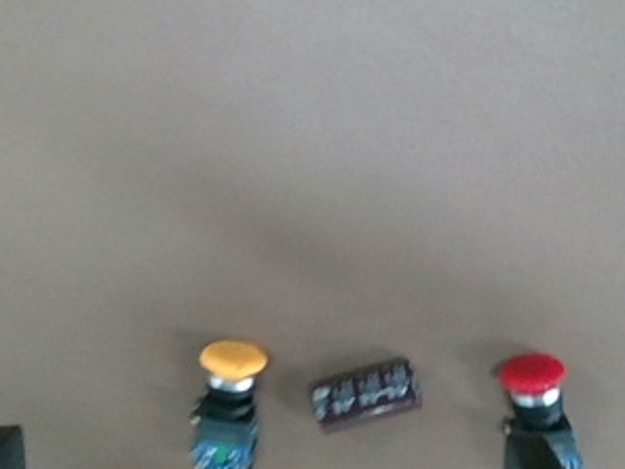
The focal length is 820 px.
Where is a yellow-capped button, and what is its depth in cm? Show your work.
Position in the image: (233, 362)
Edges: (199, 361), (267, 361)
Apparent size = 267 − 199 = 68 px
Physical size ≈ 4.0 cm
Depth = focal length × physical size ÷ apparent size = 820 × 4.0 ÷ 68 = 48.2 cm
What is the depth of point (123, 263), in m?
0.508
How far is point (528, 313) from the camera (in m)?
0.500
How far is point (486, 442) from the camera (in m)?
0.510
